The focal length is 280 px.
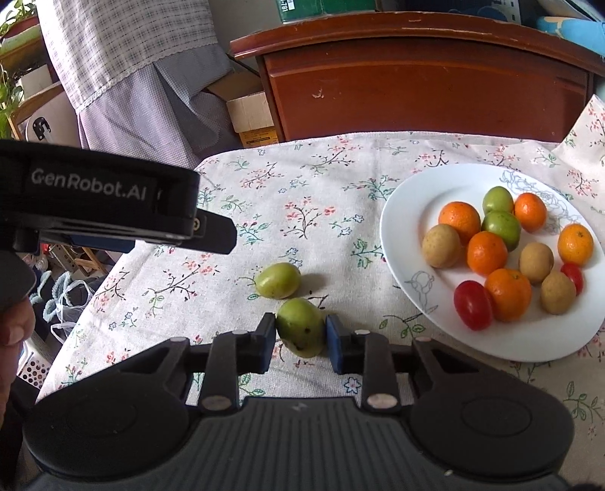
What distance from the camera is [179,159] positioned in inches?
19.29

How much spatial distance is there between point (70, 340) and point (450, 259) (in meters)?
0.328

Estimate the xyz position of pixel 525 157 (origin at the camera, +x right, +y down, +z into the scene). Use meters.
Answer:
(0.273, -0.116, 0.241)

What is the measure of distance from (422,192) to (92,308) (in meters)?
0.330

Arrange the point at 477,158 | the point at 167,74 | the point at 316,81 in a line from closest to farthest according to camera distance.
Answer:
the point at 477,158, the point at 316,81, the point at 167,74

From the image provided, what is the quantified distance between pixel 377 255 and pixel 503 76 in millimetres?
270

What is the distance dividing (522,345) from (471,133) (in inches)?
10.94

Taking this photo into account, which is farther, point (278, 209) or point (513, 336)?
point (278, 209)

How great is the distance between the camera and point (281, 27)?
0.785 ft

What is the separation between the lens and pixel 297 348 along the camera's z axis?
0.131 m

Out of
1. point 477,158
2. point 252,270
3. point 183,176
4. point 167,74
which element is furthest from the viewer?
point 167,74

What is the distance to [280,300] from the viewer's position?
194mm

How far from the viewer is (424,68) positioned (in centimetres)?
24.2

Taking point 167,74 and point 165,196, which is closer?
point 165,196

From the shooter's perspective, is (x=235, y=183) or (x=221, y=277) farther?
(x=235, y=183)

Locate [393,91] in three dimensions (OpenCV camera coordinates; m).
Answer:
(0.112, -0.191, 0.278)

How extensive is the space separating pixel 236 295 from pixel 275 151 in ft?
0.750

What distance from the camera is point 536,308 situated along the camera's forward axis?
0.128 metres

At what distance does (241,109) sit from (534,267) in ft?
1.689

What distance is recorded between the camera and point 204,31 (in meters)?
0.439

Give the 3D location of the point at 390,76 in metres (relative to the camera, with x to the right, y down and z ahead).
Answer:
(0.105, -0.204, 0.264)

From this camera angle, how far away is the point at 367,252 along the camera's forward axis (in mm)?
208

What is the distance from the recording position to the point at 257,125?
491 millimetres
